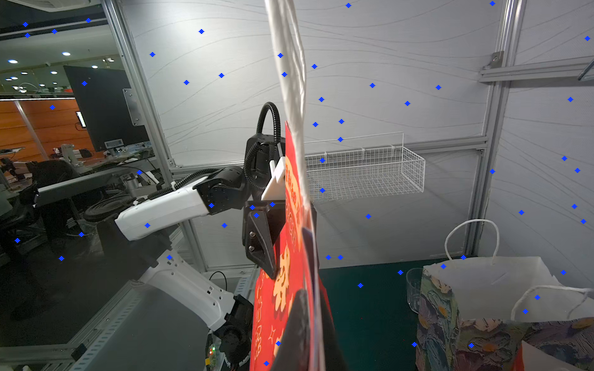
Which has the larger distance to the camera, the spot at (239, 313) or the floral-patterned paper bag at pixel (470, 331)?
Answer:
the spot at (239, 313)
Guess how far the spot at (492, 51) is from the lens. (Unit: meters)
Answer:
0.563 m
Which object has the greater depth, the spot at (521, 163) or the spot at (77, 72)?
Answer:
the spot at (77, 72)
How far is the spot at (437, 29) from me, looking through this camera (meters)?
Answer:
0.555 m
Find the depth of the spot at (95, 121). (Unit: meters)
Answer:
0.692 m
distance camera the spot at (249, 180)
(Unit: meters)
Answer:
0.347 m
